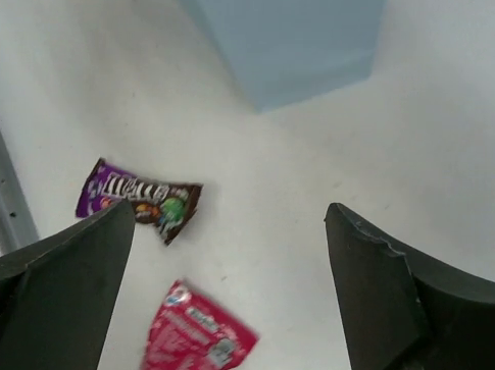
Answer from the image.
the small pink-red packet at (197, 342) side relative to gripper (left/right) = Left.
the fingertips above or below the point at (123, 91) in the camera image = Below.
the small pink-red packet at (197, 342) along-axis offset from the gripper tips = 1.9 centimeters.
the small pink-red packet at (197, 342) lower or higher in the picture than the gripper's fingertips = Lower.
